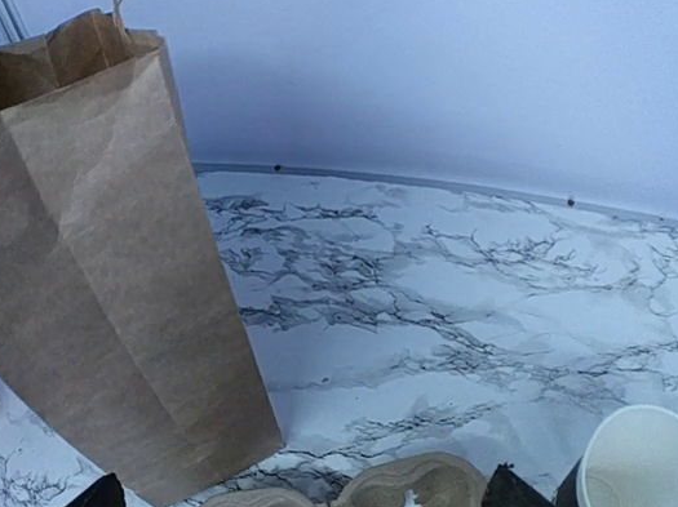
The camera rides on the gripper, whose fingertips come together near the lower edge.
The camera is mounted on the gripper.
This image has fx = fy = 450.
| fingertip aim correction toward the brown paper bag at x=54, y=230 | Left by 9.4 cm, then up by 3.8 cm. |
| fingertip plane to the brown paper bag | 8.3 cm. |
